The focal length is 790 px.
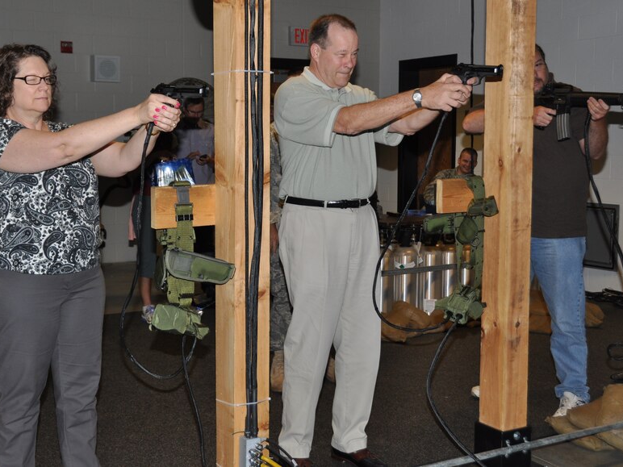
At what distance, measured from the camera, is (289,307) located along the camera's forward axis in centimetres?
445

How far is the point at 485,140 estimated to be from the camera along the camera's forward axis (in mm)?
2936

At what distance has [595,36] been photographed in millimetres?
6770

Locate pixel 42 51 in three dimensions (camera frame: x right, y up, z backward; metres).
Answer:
(-0.87, 0.59, -2.58)

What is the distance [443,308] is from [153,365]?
2.44 meters

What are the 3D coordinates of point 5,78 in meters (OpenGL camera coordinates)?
(-0.95, 0.48, -2.48)

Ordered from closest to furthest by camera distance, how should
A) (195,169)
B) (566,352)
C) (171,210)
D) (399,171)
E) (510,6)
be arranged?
(171,210) < (510,6) < (566,352) < (195,169) < (399,171)

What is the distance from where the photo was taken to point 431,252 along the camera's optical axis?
5.77 m

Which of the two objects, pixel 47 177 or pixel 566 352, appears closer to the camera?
pixel 47 177

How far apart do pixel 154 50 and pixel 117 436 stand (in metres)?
5.77

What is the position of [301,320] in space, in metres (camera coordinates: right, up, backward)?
(-0.04, -0.33, -2.99)

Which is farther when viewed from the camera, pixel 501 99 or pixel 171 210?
pixel 501 99

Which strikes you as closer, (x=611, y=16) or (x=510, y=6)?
(x=510, y=6)

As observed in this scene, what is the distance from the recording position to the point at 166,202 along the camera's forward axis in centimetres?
229

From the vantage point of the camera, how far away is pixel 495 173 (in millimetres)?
2891

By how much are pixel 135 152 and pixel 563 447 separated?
2.18 m

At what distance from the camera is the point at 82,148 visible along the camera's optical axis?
7.67 feet

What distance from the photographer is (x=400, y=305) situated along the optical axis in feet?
18.3

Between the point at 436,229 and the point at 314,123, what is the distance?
585mm

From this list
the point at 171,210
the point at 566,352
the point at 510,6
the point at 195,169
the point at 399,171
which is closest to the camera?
the point at 171,210

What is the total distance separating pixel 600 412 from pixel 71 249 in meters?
2.34

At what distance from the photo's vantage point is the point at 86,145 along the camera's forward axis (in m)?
2.33

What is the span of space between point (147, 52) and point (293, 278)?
20.1 ft
